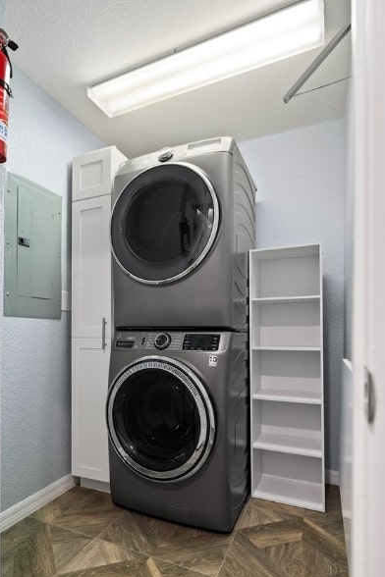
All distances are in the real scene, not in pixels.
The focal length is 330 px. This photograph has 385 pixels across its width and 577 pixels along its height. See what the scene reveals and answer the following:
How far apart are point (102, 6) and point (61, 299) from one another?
1478mm

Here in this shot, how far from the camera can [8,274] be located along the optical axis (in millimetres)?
1728

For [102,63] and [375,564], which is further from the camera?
[102,63]

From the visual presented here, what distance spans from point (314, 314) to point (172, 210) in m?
1.15

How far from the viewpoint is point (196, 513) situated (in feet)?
4.89

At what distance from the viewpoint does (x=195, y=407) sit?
151cm

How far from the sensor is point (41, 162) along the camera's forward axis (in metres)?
2.04

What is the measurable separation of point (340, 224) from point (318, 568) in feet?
6.45

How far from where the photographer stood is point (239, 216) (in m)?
1.86

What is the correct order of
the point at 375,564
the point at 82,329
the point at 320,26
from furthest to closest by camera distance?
the point at 82,329
the point at 320,26
the point at 375,564

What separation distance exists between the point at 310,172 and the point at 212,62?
1005 mm

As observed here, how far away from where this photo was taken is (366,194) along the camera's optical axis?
0.43 m

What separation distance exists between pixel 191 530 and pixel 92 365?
1044 mm

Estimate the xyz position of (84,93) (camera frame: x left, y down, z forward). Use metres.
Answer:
(0.66, -1.17, 2.14)

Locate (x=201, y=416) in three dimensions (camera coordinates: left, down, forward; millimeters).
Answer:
(-42, 595, 1481)

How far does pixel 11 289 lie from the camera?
1.74m

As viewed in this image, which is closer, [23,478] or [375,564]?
[375,564]

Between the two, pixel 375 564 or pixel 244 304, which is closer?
pixel 375 564

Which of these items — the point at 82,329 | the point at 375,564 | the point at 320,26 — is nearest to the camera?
the point at 375,564

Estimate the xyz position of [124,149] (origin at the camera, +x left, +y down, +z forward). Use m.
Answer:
(0.55, -1.09, 2.76)

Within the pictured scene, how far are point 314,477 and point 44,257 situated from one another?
6.91 feet

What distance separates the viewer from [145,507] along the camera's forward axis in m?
1.59

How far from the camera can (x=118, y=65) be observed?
1951mm
